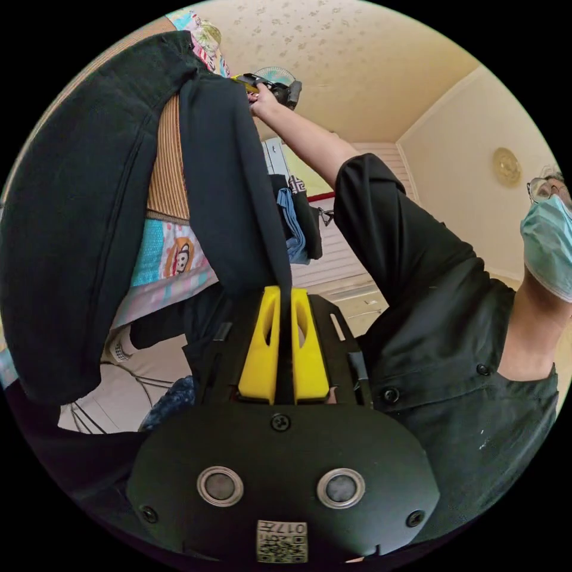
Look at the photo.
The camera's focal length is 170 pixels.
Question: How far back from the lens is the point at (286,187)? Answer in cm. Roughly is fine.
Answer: ~65 cm

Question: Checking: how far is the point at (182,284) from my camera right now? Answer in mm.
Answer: ~354 mm

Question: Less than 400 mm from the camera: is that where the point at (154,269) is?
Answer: yes

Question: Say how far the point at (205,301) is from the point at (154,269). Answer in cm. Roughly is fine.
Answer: ~31 cm

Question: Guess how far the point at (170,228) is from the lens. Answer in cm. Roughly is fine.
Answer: ~22 cm

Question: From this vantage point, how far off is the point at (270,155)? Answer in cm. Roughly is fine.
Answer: ~172 cm

